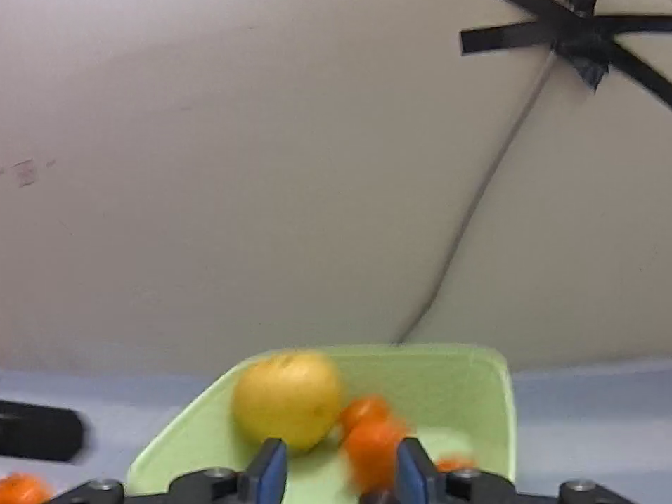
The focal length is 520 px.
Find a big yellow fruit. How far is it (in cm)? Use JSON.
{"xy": [288, 397], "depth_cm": 29.0}
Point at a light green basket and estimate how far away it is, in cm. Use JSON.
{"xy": [453, 394], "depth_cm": 31.8}
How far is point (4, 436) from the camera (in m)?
0.136
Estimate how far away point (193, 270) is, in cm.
43.9
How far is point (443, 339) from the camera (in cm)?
41.0
